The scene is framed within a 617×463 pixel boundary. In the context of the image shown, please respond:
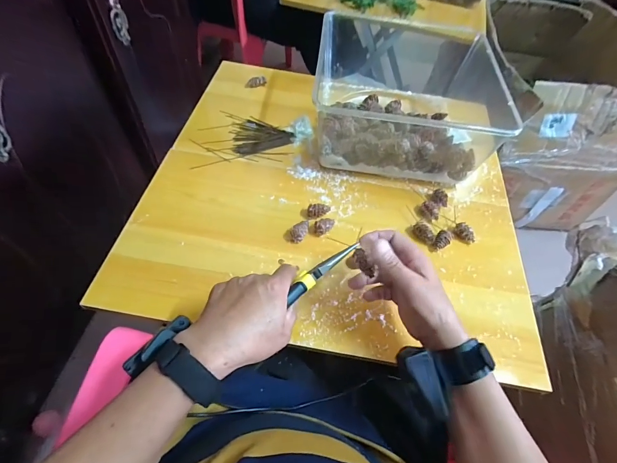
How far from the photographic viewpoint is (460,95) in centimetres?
69.0

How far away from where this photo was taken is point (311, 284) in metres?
0.37

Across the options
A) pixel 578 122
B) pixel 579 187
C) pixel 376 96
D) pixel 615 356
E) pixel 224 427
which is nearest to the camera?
pixel 224 427

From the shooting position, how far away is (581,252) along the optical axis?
58.9cm

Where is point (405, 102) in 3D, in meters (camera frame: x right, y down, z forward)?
(0.204, -0.274, 0.713)

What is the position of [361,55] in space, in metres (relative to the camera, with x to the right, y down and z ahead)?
(0.189, -0.626, 1.199)

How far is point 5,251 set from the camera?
61.2 cm

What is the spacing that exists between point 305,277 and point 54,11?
647mm

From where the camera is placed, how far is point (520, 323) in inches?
17.92

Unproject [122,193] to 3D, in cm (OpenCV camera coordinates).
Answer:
(-48.0, -9.9, 87.0)

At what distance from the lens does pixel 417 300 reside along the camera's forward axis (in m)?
0.35

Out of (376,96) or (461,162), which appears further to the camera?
(376,96)

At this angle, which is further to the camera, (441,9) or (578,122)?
(441,9)

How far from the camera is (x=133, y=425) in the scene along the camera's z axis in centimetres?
26.2

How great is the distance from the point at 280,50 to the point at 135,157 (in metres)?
1.02

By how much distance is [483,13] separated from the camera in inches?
38.96

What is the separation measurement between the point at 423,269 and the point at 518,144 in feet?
2.41

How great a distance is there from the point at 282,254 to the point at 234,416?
0.21 meters

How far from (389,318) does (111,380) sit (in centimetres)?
34.3

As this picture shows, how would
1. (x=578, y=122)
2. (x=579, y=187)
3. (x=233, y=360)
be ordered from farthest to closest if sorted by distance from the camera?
(x=579, y=187)
(x=578, y=122)
(x=233, y=360)

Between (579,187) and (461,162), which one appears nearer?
(461,162)

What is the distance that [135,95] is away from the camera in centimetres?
80.1

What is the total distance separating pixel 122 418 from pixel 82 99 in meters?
0.69
